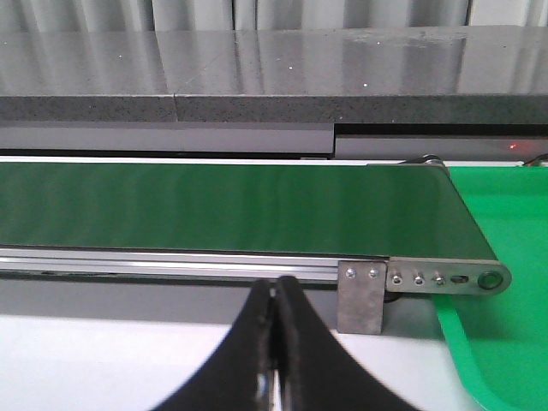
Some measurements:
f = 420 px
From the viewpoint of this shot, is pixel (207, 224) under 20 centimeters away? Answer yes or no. No.
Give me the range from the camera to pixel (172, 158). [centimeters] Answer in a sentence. From where the picture was taken, pixel (172, 158) is about 63.5 centimeters away.
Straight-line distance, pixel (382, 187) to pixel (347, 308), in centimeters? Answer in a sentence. A straight line from pixel (382, 187) to pixel (347, 308) would be 12.4 centimeters long.
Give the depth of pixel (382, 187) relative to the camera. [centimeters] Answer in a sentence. Pixel (382, 187) is at a depth of 39.0 centimeters.
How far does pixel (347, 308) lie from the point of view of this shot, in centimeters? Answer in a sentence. The range from the camera to pixel (347, 308) is 32.2 centimeters.
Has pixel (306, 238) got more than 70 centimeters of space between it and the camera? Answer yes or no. No.
